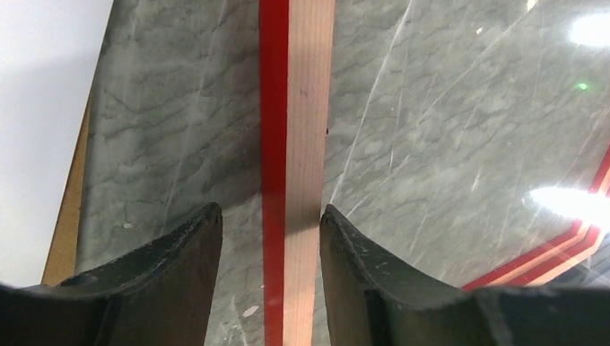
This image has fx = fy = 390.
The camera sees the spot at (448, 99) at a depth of 0.193 metres.
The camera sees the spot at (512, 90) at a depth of 0.219 metres.
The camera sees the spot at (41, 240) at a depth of 0.117 metres.
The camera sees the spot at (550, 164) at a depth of 0.288 metres.
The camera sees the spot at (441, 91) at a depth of 0.188 metres.
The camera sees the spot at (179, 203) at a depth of 0.141 metres.
